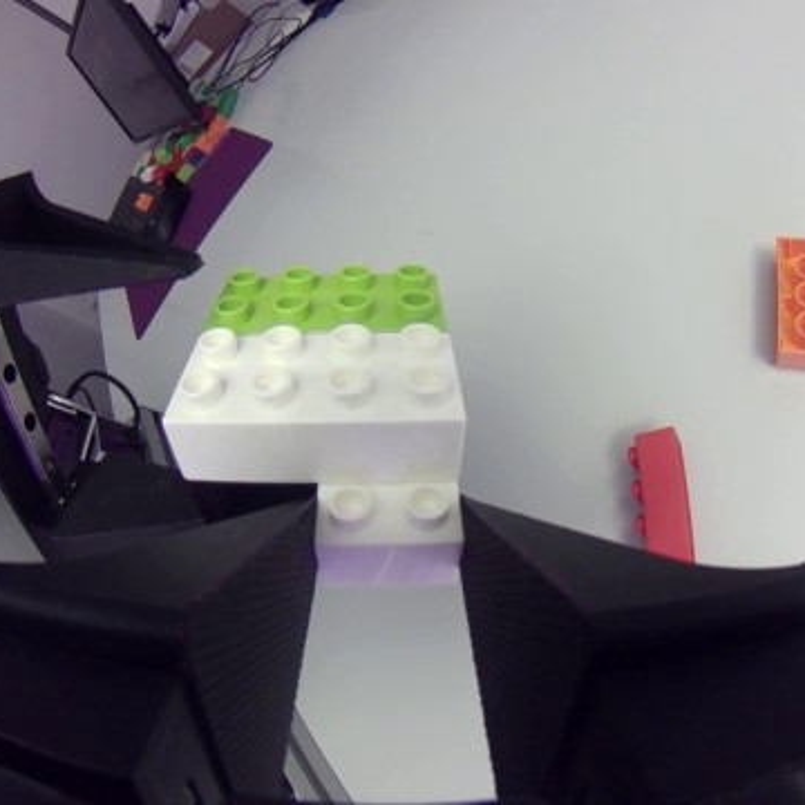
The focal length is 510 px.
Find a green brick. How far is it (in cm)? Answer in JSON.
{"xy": [309, 300], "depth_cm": 13.8}
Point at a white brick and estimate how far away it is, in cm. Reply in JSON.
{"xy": [305, 405], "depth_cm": 10.5}
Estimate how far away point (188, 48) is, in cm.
162.7
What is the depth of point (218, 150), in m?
0.795
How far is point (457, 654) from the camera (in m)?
0.248
